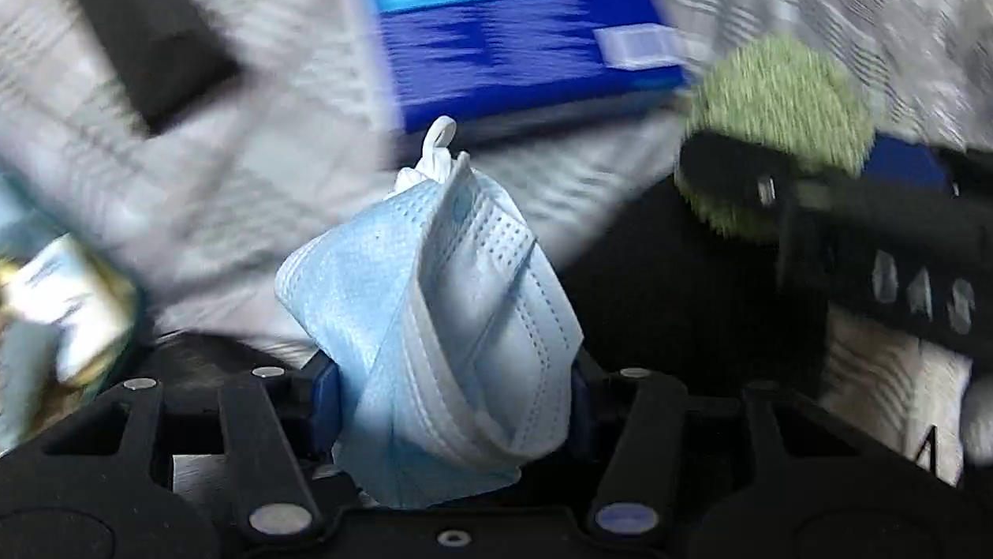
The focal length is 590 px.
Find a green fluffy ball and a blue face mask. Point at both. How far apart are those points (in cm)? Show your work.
Green fluffy ball: pixel (777, 94), depth ≈ 15.8 cm
Blue face mask: pixel (440, 308), depth ≈ 12.0 cm
Difference across the image ≈ 11.4 cm
Depth difference = 15.8 - 12.0 = 3.8 cm
Total distance = √(difference across the image² + depth difference²) = √(11.4² + 3.8²) = 12.0 cm
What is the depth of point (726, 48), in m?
0.36
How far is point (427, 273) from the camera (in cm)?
11.9
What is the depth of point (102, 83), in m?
0.28
